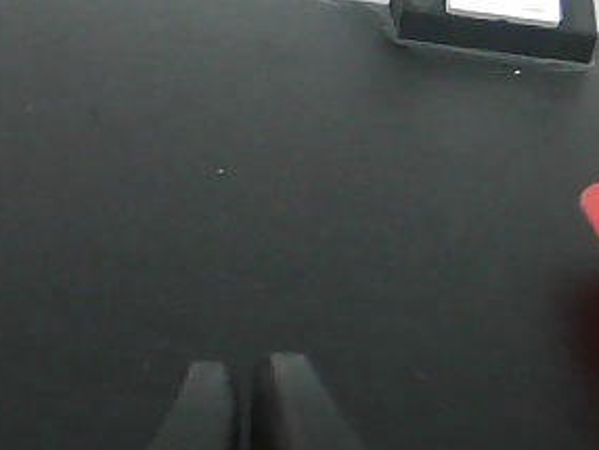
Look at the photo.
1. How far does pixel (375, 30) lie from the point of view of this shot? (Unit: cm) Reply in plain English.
In this image, the depth of pixel (375, 30) is roughly 78.2 cm.
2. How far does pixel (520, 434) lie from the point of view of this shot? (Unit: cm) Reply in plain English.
In this image, the depth of pixel (520, 434) is roughly 38.4 cm.
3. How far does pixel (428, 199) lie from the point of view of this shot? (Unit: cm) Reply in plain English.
In this image, the depth of pixel (428, 199) is roughly 54.3 cm.
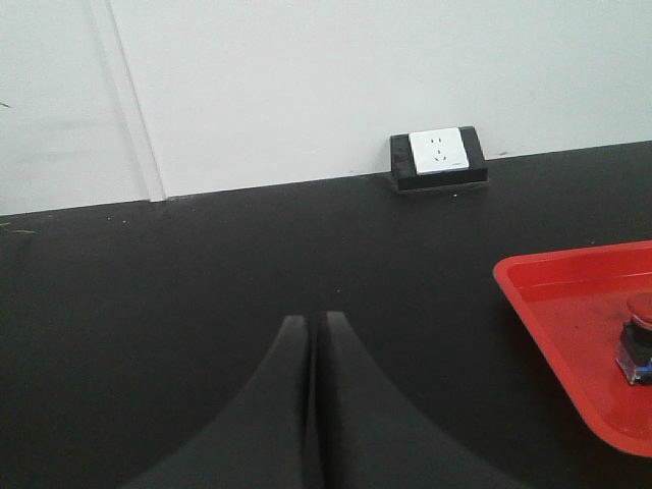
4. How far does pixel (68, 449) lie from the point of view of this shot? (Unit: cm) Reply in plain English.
In this image, the depth of pixel (68, 449) is roughly 44.7 cm.
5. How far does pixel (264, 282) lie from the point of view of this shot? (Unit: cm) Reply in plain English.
In this image, the depth of pixel (264, 282) is roughly 64.4 cm.
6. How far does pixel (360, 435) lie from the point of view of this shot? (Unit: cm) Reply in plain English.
In this image, the depth of pixel (360, 435) is roughly 6.9 cm.
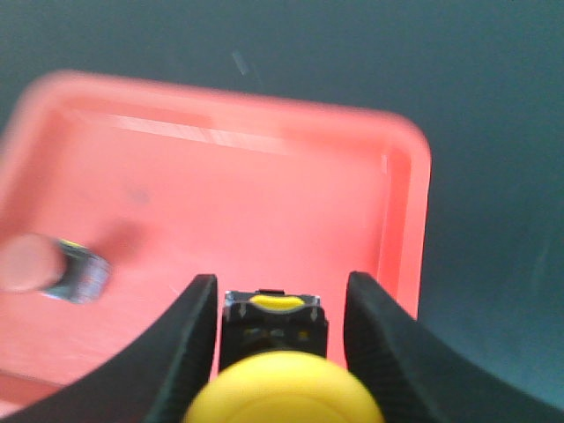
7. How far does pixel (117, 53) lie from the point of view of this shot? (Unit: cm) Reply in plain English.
In this image, the depth of pixel (117, 53) is roughly 41.5 cm.
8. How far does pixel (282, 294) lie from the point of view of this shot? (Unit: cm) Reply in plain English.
In this image, the depth of pixel (282, 294) is roughly 11.6 cm.
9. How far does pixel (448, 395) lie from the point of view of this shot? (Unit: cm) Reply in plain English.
In this image, the depth of pixel (448, 395) is roughly 6.6 cm.
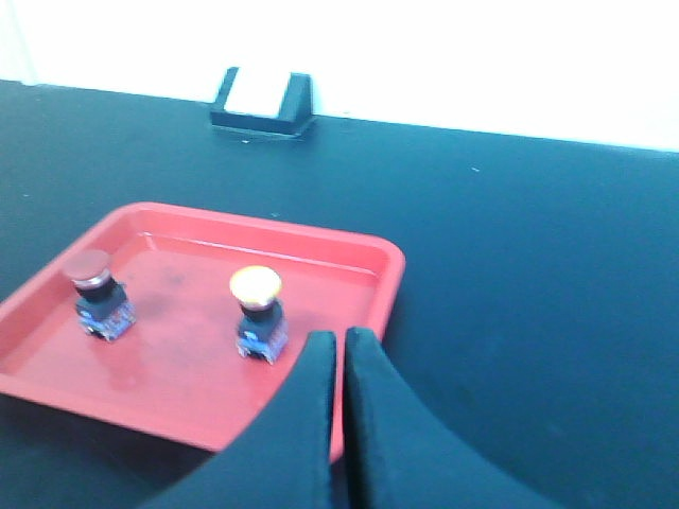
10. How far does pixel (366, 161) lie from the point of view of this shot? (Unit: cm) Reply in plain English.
In this image, the depth of pixel (366, 161) is roughly 74.8 cm.
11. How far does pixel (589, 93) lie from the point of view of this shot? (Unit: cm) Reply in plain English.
In this image, the depth of pixel (589, 93) is roughly 75.0 cm.
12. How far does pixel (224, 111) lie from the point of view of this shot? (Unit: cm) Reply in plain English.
In this image, the depth of pixel (224, 111) is roughly 83.2 cm.
